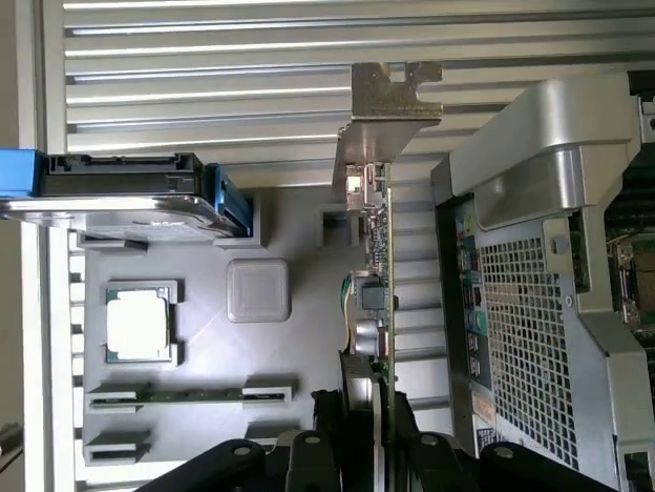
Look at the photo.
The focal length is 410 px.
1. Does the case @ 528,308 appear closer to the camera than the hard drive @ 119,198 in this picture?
No
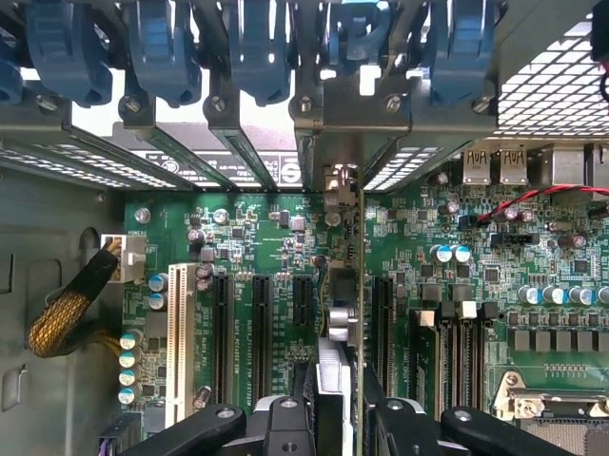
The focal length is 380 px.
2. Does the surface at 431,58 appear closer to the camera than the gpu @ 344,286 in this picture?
Yes
